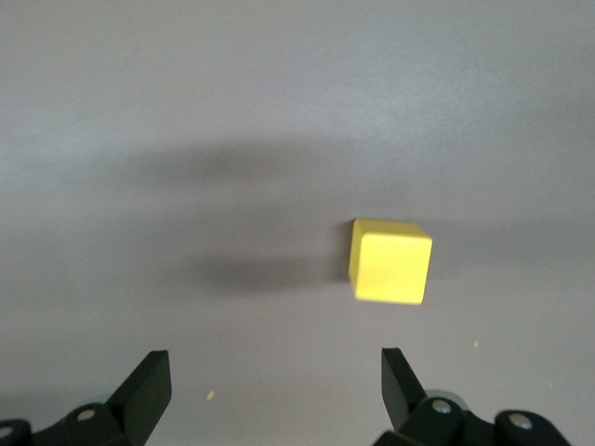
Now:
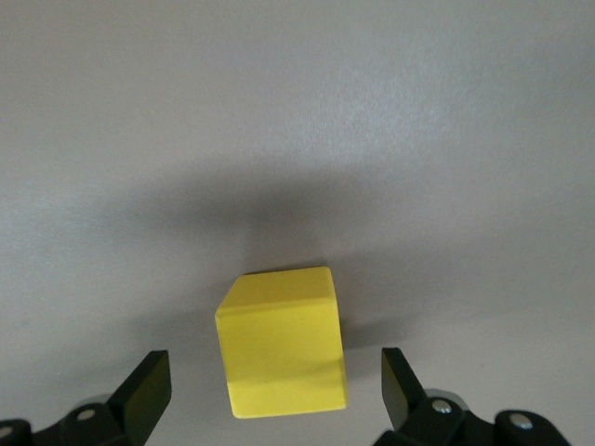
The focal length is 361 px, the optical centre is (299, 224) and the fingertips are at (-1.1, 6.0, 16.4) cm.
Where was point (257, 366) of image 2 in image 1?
[379, 269]
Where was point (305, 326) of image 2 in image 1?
[412, 250]
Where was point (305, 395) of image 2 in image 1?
[401, 290]
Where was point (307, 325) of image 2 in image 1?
[413, 250]
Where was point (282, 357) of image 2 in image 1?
[395, 266]
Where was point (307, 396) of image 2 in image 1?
[402, 291]
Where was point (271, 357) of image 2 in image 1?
[389, 265]
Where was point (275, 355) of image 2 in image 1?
[391, 264]
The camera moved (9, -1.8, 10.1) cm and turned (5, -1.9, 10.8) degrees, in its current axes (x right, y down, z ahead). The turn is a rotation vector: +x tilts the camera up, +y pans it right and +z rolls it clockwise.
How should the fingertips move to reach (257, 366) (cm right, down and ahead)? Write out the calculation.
In image 1: (379, 269)
Lens distortion: small
Corrected for the turn = (379, 269) rotated by (-5, 1.9, -10.8) degrees = (403, 284)
Shift in x = 403 − 257 = 146 px
Pixels from centre = 403 − 299 = 104 px
Depth = (focal length × move right − pixels from centre × move ahead) / shift = (361 × 9 − 104 × 10.1) / 146 = (3249 − 1050.4) / 146 = 2198.6 / 146 = 15.1 cm
Right of the camera = (x − centre x) × depth / focal length = (257 − 299) × 15.1 / 361 = -1.8 cm
Down from the camera = (y − centre y) × depth / focal length = (366 − 224) × 15.1 / 361 = 5.9 cm
From the fingertips = (right, down, depth) − fingertips = (-1.8, 5.9, 15.1) − (-1.1, 6.0, 16.4) = (-0.7, -0.1, -1.3) cm
Between the fingers? yes
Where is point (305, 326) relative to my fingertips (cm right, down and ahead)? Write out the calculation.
In image 1: (412, 250)
Lens distortion: small
Corrected for the turn = (412, 250) rotated by (-5, 1.9, -10.8) degrees = (432, 259)
Shift in x = 432 − 305 = 127 px
Pixels from centre = 432 − 299 = 133 px
Depth = (focal length × move right − pixels from centre × move ahead) / shift = (361 × 9 − 133 × 10.1) / 127 = (3249 − 1343.3) / 127 = 1905.7 / 127 = 15.0 cm
Right of the camera = (x − centre x) × depth / focal length = (305 − 299) × 15.0 / 361 = 0.2 cm
Down from the camera = (y − centre y) × depth / focal length = (326 − 224) × 15.0 / 361 = 4.2 cm
From the fingertips = (right, down, depth) − fingertips = (0.2, 4.2, 15.0) − (-1.1, 6.0, 16.4) = (1.3, -1.8, -1.4) cm
Between the fingers? no
